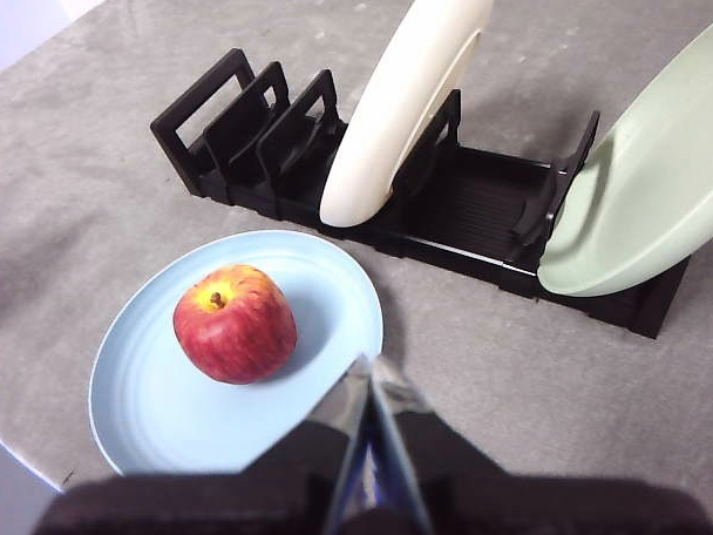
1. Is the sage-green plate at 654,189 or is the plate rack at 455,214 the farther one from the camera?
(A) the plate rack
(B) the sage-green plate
(A) the plate rack
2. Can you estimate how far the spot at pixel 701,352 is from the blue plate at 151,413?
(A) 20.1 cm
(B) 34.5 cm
(B) 34.5 cm
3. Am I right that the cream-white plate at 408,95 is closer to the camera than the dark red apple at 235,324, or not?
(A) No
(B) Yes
(B) Yes
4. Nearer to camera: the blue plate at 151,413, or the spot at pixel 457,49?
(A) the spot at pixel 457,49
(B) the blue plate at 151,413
(A) the spot at pixel 457,49
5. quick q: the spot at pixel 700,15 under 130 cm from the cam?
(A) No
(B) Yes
(B) Yes
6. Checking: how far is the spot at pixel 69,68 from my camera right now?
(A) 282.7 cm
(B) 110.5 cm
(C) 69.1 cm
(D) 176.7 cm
(C) 69.1 cm
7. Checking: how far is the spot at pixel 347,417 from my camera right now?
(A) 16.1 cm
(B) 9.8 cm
(B) 9.8 cm
